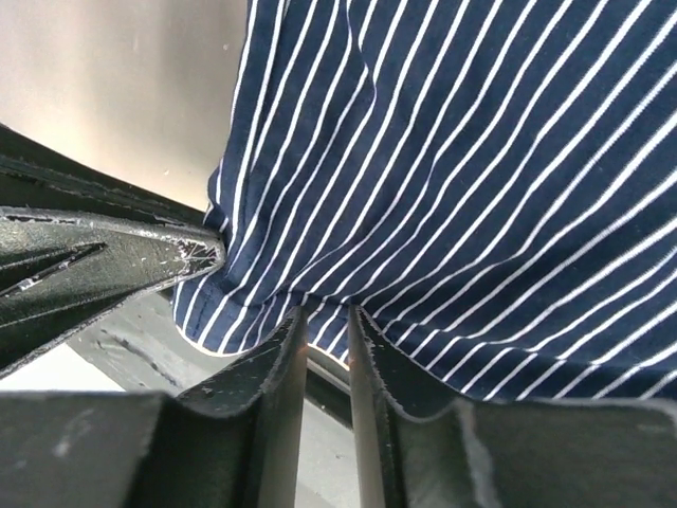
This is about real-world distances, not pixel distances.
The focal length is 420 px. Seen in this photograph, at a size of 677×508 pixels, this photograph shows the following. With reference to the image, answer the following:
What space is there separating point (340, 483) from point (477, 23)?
215 millimetres

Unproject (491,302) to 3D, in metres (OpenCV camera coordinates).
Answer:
(0.044, 0.013, 0.120)

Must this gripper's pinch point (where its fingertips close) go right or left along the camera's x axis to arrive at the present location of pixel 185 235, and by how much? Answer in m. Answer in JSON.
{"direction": "left", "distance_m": 0.040}

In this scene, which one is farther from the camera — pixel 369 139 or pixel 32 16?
pixel 32 16

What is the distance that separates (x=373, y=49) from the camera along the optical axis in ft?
0.342

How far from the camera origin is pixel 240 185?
0.411ft

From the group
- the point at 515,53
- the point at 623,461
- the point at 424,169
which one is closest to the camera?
the point at 623,461

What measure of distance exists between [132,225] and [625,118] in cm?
11.9

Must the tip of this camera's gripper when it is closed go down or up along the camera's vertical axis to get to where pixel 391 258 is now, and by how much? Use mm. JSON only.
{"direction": "up", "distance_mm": 20}

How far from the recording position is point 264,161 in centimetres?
12.4

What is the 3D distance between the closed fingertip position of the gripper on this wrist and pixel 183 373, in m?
0.131

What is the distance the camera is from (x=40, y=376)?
35.2 centimetres

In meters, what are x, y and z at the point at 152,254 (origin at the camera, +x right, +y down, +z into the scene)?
(-0.052, -0.001, 0.117)

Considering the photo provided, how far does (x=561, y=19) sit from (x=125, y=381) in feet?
0.977

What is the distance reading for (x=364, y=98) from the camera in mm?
111

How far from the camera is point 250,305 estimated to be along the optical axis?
0.140 m

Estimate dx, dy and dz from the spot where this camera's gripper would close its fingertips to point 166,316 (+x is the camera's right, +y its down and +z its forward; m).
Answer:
(-0.088, 0.011, 0.071)

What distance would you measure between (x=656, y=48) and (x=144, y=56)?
0.149 meters

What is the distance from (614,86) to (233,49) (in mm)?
104

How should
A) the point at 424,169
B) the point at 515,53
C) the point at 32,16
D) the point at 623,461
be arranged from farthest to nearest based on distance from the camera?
the point at 32,16, the point at 424,169, the point at 515,53, the point at 623,461

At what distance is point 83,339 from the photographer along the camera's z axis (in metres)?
0.269

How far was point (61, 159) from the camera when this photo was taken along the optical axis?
104 mm

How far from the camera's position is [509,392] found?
12.8 cm

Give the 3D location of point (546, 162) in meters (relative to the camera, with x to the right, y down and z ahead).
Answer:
(0.050, -0.023, 0.098)

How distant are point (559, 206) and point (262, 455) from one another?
0.287 ft

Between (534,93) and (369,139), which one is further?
(369,139)

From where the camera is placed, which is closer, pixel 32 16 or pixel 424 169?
pixel 424 169
